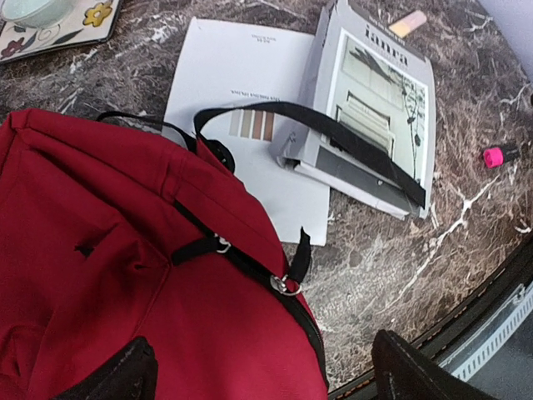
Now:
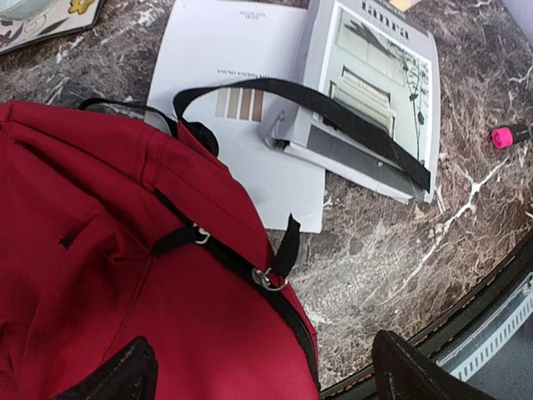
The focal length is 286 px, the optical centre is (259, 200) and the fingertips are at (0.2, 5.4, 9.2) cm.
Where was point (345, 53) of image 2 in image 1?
[350, 79]
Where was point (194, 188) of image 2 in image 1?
[216, 201]
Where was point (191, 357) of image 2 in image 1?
[206, 358]
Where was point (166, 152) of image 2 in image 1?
[189, 167]
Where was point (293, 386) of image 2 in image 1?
[304, 382]
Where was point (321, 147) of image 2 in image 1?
[328, 166]
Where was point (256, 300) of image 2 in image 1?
[272, 304]
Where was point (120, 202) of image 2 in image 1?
[140, 213]
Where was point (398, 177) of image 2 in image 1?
[396, 194]
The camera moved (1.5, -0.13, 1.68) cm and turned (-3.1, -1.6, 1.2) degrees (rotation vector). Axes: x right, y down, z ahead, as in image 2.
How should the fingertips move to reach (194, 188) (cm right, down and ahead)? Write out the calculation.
Match in image 1: (216, 201)
Lens distortion: small
Without the rotation = (216, 201) rotated by (3.1, 1.6, -1.2) degrees = (224, 186)
Disparity in x = 224 - 194 = 30 px
Pixels from centre = 224 - 259 = -35 px
Depth = (focal length * move right - pixels from centre * move ahead) / disparity = (286 * 1.5 - (-35) * 1.68) / 30 = (429 - (-58.8)) / 30 = 487.8 / 30 = 16.3 cm
Right of the camera = (x - centre x) * depth / focal length = (194 - 259) * 16.3 / 286 = -3.7 cm
Down from the camera = (y - centre y) * depth / focal length = (188 - 200) * 16.3 / 286 = -0.7 cm
Offset = (right, down, depth) - fingertips = (-3.7, -0.7, 16.3) - (0.2, 5.4, 9.2) = (-3.9, -6.1, 7.1) cm
Between the fingers? no
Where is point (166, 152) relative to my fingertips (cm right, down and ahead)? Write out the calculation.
Match in image 1: (189, 167)
Lens distortion: small
Without the rotation = (189, 167) rotated by (3.1, 1.6, -1.2) degrees = (196, 153)
Disparity in x = 196 - 166 = 30 px
Pixels from centre = 196 - 259 = -63 px
Depth = (focal length * move right - pixels from centre * move ahead) / disparity = (286 * 1.5 - (-63) * 1.68) / 30 = (429 - (-105.84)) / 30 = 534.84 / 30 = 17.8 cm
Right of the camera ≈ -6.0 cm
Down from the camera ≈ -3.2 cm
Offset = (right, down, depth) - fingertips = (-6.0, -3.2, 17.8) - (0.2, 5.4, 9.2) = (-6.2, -8.6, 8.6) cm
Between the fingers? no
